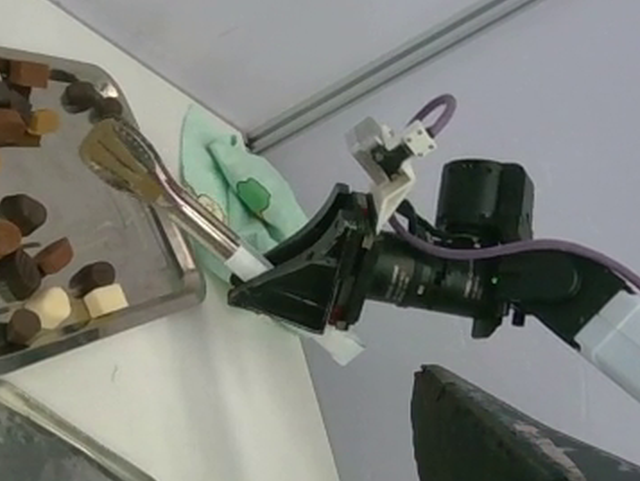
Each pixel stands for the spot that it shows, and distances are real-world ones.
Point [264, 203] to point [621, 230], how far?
15.4 inches

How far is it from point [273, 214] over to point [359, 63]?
11.1 inches

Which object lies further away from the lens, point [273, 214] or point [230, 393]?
point [273, 214]

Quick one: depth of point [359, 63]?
41.9 inches

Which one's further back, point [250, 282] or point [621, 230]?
point [621, 230]

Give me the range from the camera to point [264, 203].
35.6 inches

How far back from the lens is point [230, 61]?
38.1 inches

